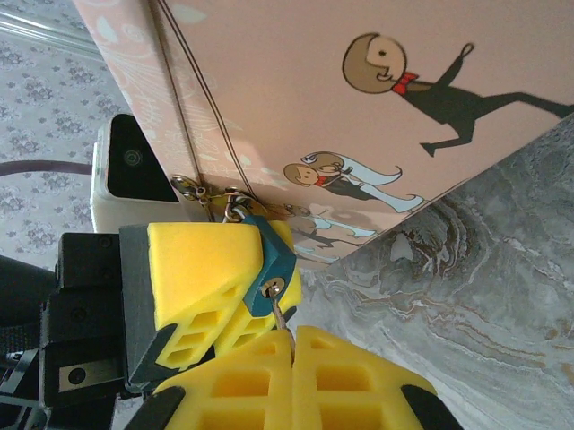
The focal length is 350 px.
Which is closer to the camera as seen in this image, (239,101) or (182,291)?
(239,101)

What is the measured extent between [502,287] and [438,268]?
0.040 meters

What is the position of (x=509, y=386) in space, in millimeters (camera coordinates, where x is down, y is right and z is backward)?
(71, 91, -143)

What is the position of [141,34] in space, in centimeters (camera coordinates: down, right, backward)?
(-3.2, -2.6, -6.1)

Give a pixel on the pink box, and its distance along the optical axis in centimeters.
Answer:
(296,107), 7.2 centimeters

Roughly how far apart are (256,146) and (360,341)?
19.9cm

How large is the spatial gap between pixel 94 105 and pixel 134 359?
768mm

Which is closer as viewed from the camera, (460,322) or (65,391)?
(65,391)

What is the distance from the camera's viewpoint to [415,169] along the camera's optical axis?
0.274 ft

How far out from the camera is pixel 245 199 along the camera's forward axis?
0.123 meters

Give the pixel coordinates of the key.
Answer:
(280, 320)

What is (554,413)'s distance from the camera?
4.98 inches

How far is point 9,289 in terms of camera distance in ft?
0.594

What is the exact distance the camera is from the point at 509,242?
153mm

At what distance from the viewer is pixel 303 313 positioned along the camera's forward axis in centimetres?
34.4

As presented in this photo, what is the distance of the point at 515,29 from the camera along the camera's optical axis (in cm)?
4.6

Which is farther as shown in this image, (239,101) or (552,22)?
(239,101)

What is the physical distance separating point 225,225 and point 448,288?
0.130 metres

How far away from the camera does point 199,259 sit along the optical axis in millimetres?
106
